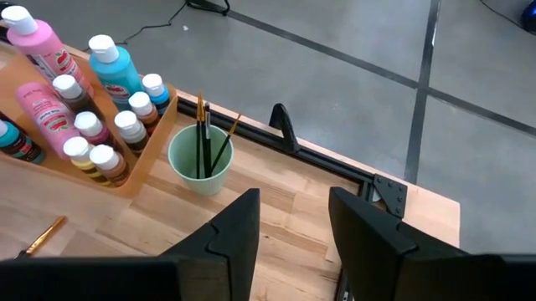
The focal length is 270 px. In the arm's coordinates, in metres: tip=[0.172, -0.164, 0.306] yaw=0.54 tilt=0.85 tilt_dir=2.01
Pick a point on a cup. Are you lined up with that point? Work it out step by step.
Cup: pixel (207, 186)
Spot straight below the gripper: (256, 265)
Offset right in the image ≈ -0.075 m
Offset up in the image ≈ 0.095 m
Image right, in the arm's axes = (cos(yaw), sin(yaw)) = (cos(0.54), sin(0.54)) = (0.858, 0.514)
Image up, in the arm's axes = (-sin(yaw), cos(yaw)) = (-0.514, 0.858)
Move = offset right × image right + offset up × image up = -0.075 × (0.858, 0.514) + 0.095 × (-0.514, 0.858) = (-0.113, 0.043) m
Target = tip + move = (0.172, -0.164) + (-0.113, 0.043) = (0.059, -0.121) m
Length of the move = √((-0.113)² + 0.043²) = 0.121 m
Lined up (within 0.02 m)? 0.121 ≥ 0.02, so no
